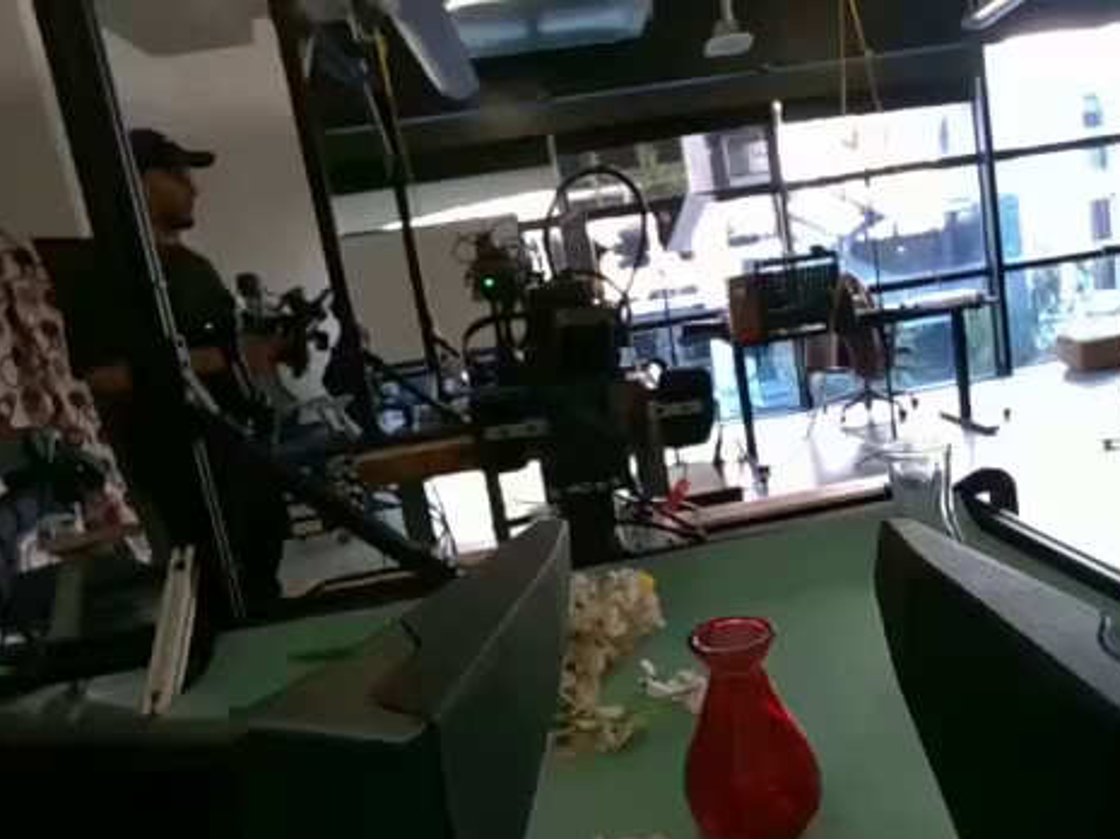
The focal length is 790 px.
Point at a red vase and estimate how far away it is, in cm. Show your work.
Pixel: (750, 772)
Endpoints: (694, 736), (803, 736)
Size in the image = 803 - 694 = 109 px
Actual size ~ 5.3 cm
Depth = focal length * actual size / size in the image = 790 * 5.3 / 109 = 38.4 cm
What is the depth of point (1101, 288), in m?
4.674
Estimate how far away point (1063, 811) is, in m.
0.067
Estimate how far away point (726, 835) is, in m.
0.376
